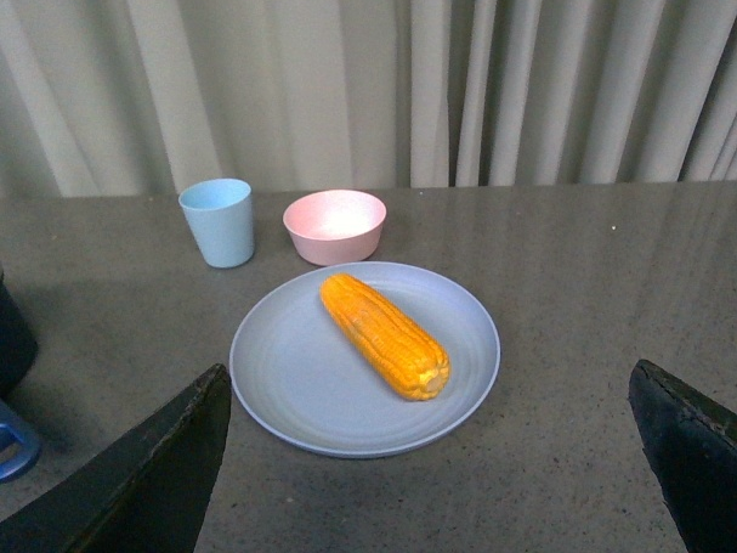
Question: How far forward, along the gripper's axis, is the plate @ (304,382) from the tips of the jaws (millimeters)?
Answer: about 222mm

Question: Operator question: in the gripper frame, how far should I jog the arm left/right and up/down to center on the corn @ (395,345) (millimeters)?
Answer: 4mm to the left and 173mm down

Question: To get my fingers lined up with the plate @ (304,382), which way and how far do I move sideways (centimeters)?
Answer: 7.9cm to the left

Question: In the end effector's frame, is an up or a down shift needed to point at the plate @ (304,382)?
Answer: down

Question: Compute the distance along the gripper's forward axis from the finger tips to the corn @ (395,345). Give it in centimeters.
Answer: about 22.0cm

